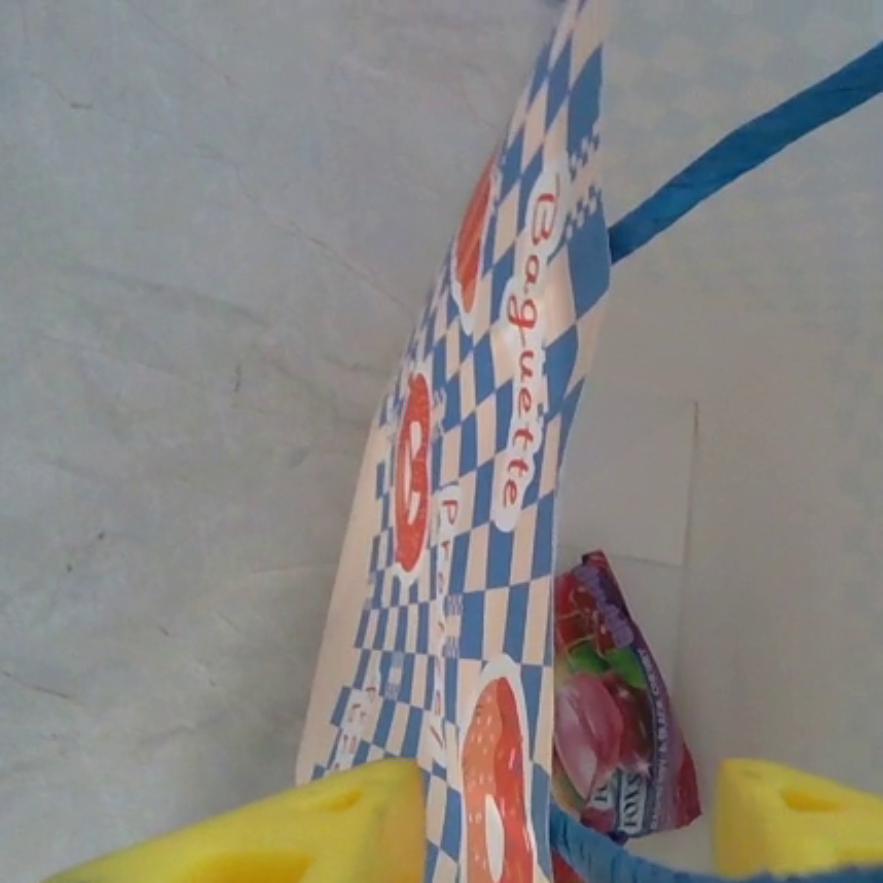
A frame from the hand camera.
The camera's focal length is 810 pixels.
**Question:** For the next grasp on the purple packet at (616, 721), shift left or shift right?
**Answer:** right

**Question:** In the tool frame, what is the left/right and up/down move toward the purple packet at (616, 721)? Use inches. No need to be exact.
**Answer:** Move the gripper 1in right and 6in down.

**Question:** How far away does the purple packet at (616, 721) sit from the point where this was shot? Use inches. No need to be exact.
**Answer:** Estimated at 13in.

